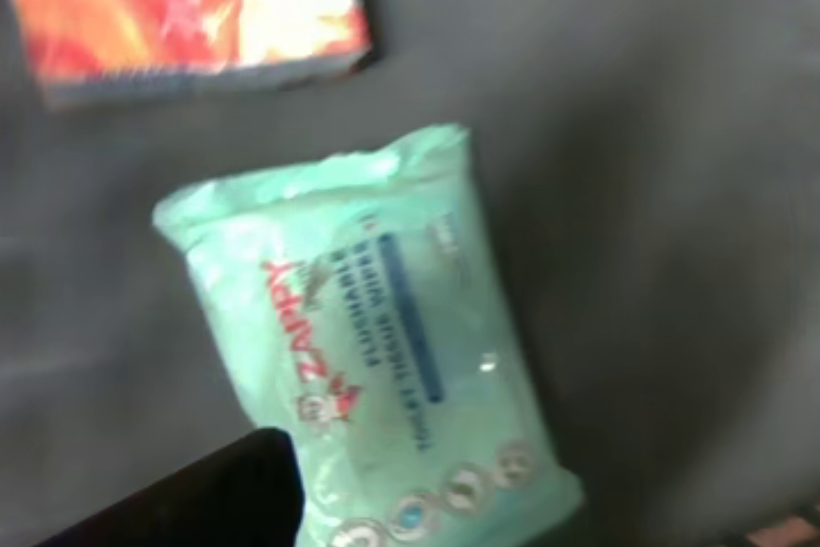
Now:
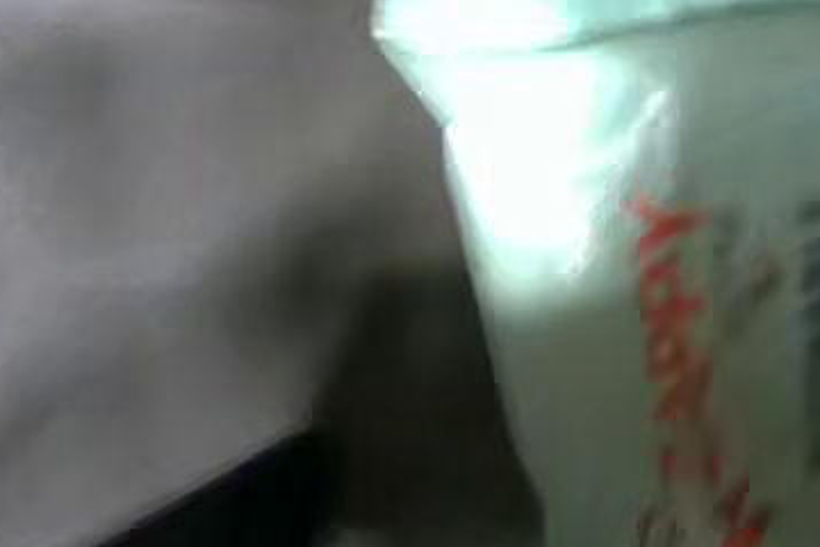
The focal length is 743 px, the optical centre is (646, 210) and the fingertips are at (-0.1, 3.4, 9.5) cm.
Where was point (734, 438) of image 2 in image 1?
[329, 355]
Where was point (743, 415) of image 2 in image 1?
[330, 344]
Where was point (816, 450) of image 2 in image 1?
[369, 357]
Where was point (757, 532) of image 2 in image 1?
[352, 398]
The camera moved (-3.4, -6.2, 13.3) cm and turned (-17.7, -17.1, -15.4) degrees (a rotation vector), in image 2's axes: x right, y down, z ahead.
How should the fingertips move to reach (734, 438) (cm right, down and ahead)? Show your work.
Match in image 1: (329, 355)
Lens distortion: small
Without the rotation = (329, 355) rotated by (17.7, 17.1, 15.4) degrees = (572, 68)
Parallax in y = 68 - 438 = -370 px
Pixels from centre = 68 - 210 = -142 px
Depth = (focal length * move down - pixels from centre * move ahead) / parallax = (743 * (-6.2) - (-142) * 13.3) / (-370) = (-4606.6 - (-1888.6)) / (-370) = -2718 / (-370) = 7.3 cm
Right of the camera = (x - centre x) * depth / focal length = (734 - 646) * 7.3 / 743 = 0.9 cm
Down from the camera = (y - centre y) * depth / focal length = (438 - 210) * 7.3 / 743 = 2.2 cm
From the fingertips = (right, down, depth) - fingertips = (0.9, 2.2, 7.3) - (-0.1, 3.4, 9.5) = (1.0, -1.2, -2.2) cm
Between the fingers? no
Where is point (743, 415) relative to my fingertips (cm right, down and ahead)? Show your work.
Match in image 1: (330, 344)
Lens distortion: small
Without the rotation = (330, 344) rotated by (17.7, 17.1, 15.4) degrees = (574, 58)
Parallax in y = 58 - 415 = -357 px
Pixels from centre = 58 - 210 = -152 px
Depth = (focal length * move down - pixels from centre * move ahead) / parallax = (743 * (-6.2) - (-152) * 13.3) / (-357) = (-4606.6 - (-2021.6)) / (-357) = -2585 / (-357) = 7.2 cm
Right of the camera = (x - centre x) * depth / focal length = (743 - 646) * 7.2 / 743 = 0.9 cm
Down from the camera = (y - centre y) * depth / focal length = (415 - 210) * 7.2 / 743 = 2.0 cm
From the fingertips = (right, down, depth) - fingertips = (0.9, 2.0, 7.2) - (-0.1, 3.4, 9.5) = (1.0, -1.4, -2.3) cm
Between the fingers? no
